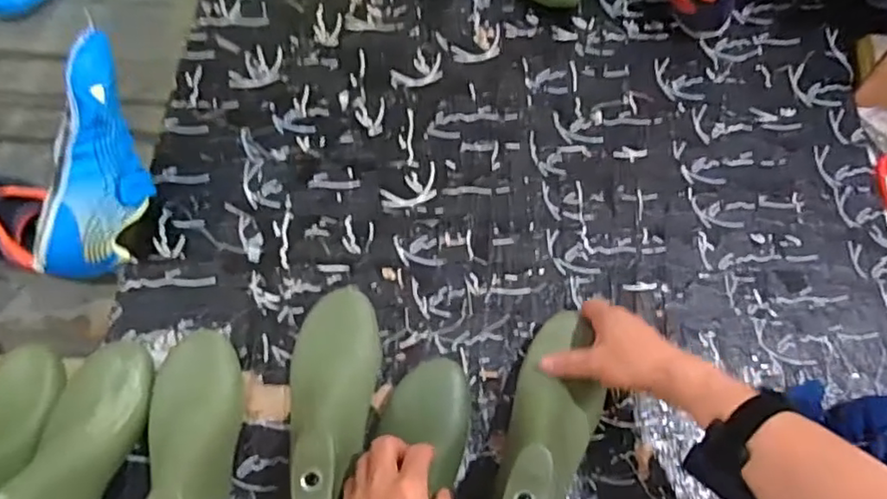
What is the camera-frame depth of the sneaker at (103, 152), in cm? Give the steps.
Opposite edges: (98, 28), (57, 277)
Actual size parallel to the image plane ≈ 23.5 cm
Size in the image = √((98 − 57)² + (277 − 28)²) = 252 px
Focal length ≈ 620 px
Distance = focal length × actual size ÷ size in the image = 620 × 23.5 ÷ 252 = 57.8 cm
